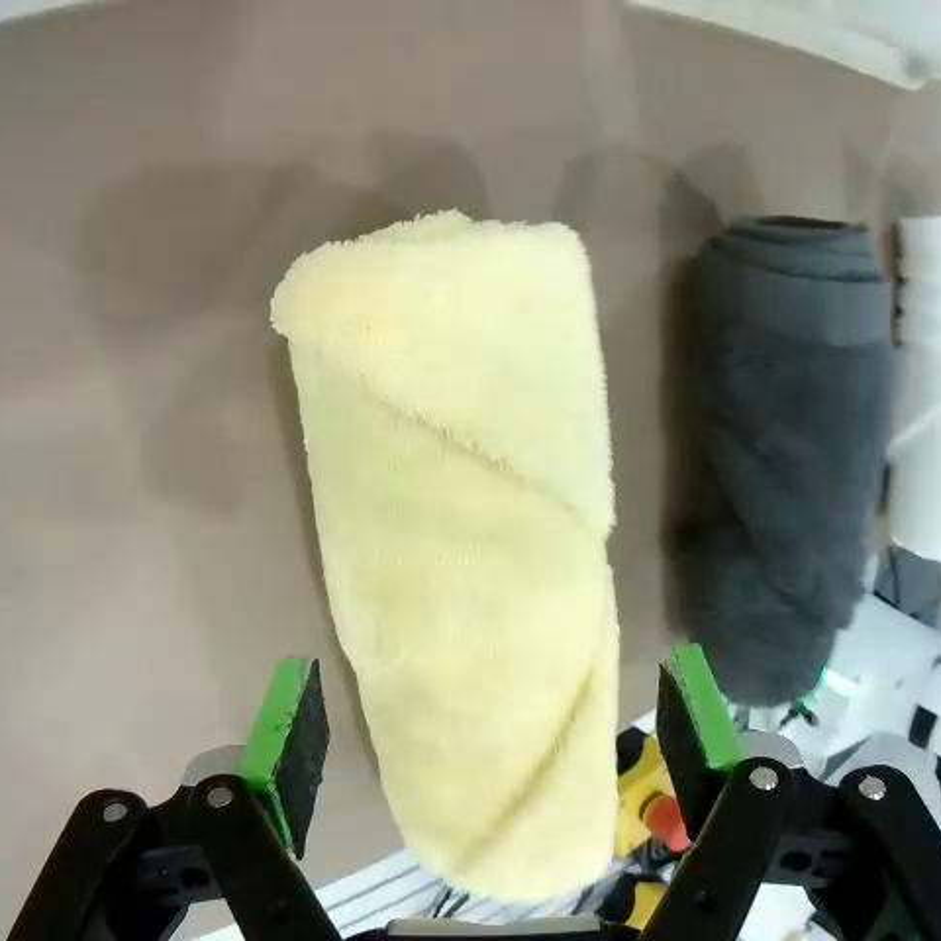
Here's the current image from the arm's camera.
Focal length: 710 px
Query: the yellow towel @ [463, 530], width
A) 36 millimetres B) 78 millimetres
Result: B
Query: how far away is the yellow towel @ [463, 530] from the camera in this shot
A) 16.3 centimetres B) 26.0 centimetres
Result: A
